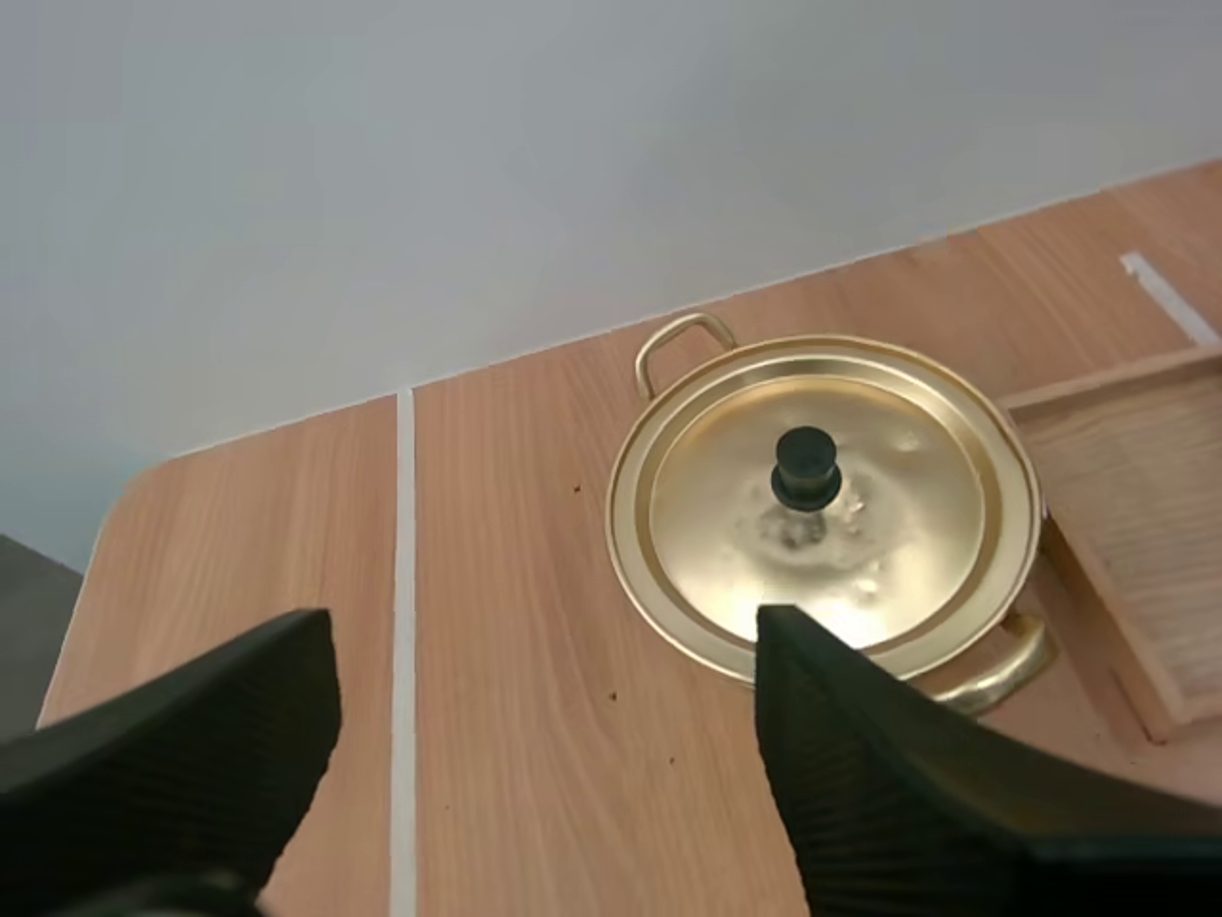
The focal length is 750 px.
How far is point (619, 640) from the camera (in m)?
0.366
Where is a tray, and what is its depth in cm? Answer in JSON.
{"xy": [1121, 440], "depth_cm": 36.4}
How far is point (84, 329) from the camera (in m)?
0.426
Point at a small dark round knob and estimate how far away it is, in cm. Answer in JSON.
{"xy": [808, 478], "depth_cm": 28.1}
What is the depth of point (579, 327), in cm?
48.4
